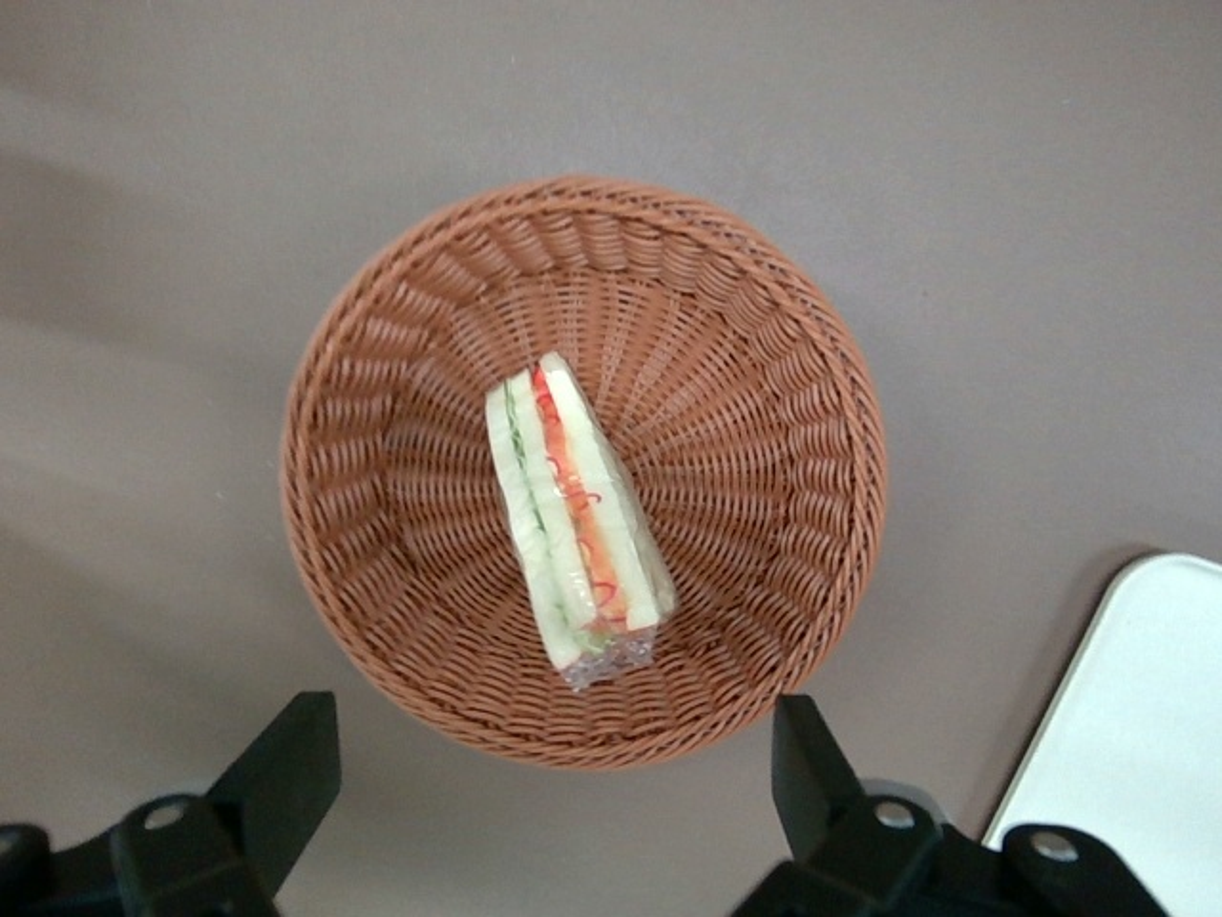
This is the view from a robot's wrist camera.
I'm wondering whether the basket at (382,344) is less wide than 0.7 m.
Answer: Yes.
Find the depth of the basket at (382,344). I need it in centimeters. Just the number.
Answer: 36.6
